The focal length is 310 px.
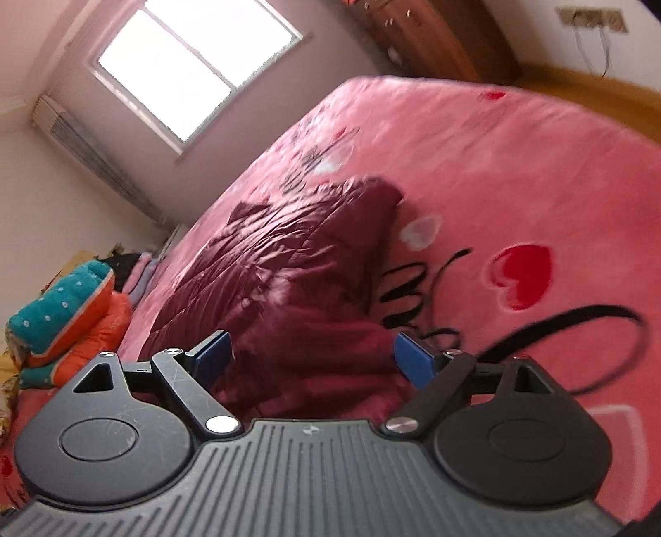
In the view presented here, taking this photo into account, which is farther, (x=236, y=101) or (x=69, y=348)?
(x=236, y=101)

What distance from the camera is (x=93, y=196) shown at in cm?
202.8

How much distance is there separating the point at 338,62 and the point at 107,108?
6.311 ft

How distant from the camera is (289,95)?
6.589ft

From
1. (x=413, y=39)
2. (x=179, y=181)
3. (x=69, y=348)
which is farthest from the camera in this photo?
(x=179, y=181)

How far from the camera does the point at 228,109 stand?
2023 millimetres

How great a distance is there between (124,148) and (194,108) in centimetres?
70.1

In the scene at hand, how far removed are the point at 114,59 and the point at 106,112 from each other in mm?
478

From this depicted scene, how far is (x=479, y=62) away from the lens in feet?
3.627

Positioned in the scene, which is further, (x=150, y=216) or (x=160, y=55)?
(x=150, y=216)

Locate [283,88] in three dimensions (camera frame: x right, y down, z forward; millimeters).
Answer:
(-341, -1418, 1976)

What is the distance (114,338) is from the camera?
42.36 inches

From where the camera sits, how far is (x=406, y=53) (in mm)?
1549

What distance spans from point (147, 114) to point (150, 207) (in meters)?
0.812

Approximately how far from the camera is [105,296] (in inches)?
43.20

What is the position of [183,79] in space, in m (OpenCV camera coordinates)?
(-1.134, -1.547, 1.850)

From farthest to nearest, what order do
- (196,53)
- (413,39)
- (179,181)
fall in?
(179,181) > (196,53) > (413,39)

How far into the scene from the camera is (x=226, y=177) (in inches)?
90.85

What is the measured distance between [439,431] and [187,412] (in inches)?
2.24

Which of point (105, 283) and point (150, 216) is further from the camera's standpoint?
point (150, 216)

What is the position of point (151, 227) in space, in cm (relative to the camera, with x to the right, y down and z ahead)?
(-156.4, -44.9, 238.5)

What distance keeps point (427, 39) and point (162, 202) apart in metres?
2.347

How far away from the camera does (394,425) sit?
0.061m
